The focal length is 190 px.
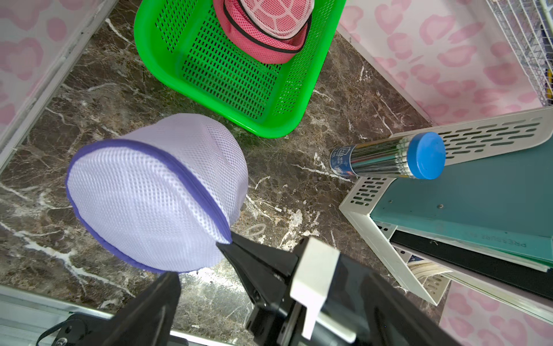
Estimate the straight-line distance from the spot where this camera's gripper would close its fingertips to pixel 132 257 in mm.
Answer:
172

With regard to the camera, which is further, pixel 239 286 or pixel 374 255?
pixel 374 255

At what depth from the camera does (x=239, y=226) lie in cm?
40.0

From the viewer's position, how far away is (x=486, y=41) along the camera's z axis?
0.400m

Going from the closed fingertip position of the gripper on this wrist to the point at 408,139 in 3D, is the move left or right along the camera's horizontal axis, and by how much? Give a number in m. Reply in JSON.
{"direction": "right", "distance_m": 0.217}

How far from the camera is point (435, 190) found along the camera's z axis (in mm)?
330

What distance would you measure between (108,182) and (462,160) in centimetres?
49.5

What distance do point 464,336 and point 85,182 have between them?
3.479 feet

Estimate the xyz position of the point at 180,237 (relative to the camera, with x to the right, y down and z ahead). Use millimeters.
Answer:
(-79, 53, 169)

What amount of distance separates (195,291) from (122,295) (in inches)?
4.68

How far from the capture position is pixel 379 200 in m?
0.411

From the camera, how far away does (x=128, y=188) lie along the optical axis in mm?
148

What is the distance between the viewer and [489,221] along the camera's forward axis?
0.244 meters

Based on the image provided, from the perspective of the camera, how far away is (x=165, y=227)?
0.164 metres

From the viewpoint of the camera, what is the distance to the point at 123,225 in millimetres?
169

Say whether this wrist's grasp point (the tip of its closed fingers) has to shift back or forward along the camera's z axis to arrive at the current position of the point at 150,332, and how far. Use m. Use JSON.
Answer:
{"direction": "back", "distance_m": 0.019}

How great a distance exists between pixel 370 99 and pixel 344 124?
10.9 cm

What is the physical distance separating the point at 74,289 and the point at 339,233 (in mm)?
521

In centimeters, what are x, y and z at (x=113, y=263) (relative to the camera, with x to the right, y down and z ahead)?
(-26.4, 14.3, 32.7)

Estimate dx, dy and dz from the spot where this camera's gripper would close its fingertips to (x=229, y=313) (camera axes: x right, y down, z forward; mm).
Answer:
(-83, 219, 300)

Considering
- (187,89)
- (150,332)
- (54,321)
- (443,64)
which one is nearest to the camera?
(150,332)

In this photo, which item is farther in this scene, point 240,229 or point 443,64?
point 443,64

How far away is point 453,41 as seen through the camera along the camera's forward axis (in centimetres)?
42.5

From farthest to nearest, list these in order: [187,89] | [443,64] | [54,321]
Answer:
1. [443,64]
2. [54,321]
3. [187,89]

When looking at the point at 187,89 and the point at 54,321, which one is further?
the point at 54,321

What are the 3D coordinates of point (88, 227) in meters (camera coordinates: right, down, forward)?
(-0.168, 0.048, 0.178)

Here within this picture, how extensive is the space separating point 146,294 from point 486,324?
39.42 inches
